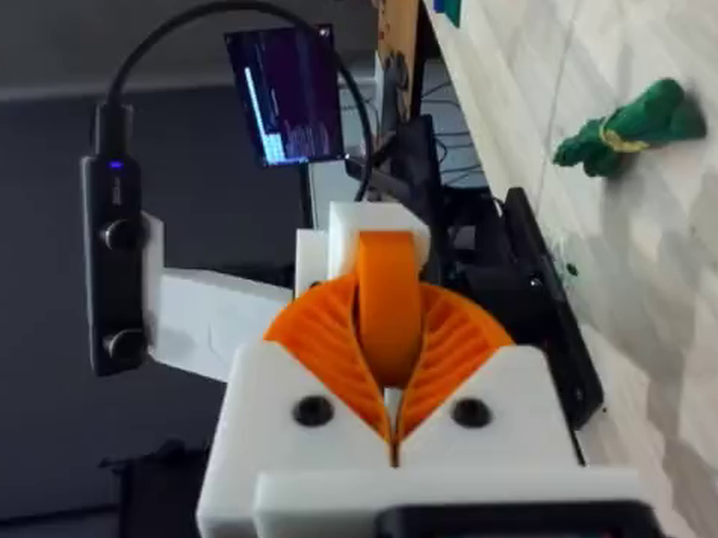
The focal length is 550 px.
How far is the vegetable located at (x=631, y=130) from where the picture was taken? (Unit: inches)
10.1 in from the camera.

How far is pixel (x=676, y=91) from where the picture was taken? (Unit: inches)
9.7 in from the camera.

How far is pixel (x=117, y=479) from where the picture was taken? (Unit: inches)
87.6 in from the camera.

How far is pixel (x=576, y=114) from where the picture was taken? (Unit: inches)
14.4 in from the camera.

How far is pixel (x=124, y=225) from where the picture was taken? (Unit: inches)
12.8 in from the camera.

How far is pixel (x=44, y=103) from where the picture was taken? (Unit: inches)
116.6 in from the camera.

